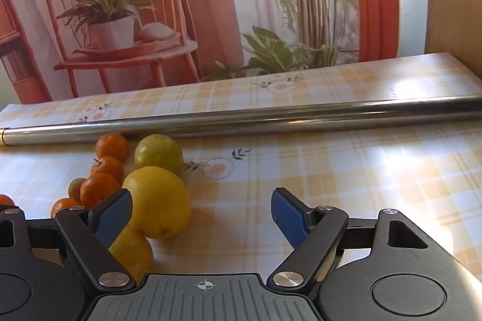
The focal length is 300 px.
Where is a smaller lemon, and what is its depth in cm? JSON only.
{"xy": [157, 149], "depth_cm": 27.5}
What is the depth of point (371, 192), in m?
0.217
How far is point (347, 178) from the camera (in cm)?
23.8
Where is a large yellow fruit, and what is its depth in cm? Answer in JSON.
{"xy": [161, 210], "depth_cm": 20.7}
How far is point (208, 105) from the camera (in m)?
0.394
